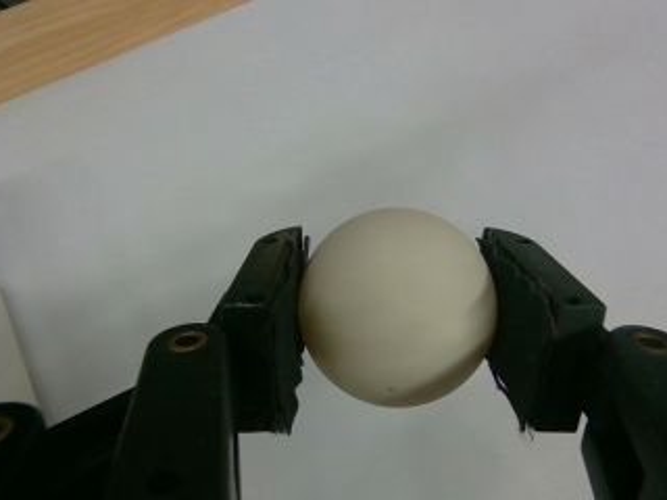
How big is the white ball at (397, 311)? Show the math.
Physical span ≈ 3.9 cm
Opposite edges: (397, 209), (397, 405)
Span in the image = 405 - 209 = 196 px
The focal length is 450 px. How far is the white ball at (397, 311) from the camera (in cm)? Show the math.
Distance from the camera = focal length * physical span / span in the image = 450 * 3.9 / 196 = 9.0 cm
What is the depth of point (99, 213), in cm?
23.7
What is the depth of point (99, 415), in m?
0.066
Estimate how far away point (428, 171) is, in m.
0.253
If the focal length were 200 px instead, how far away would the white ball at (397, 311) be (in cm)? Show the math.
Distance from the camera = focal length * physical span / span in the image = 200 * 3.9 / 196 = 4.0 cm
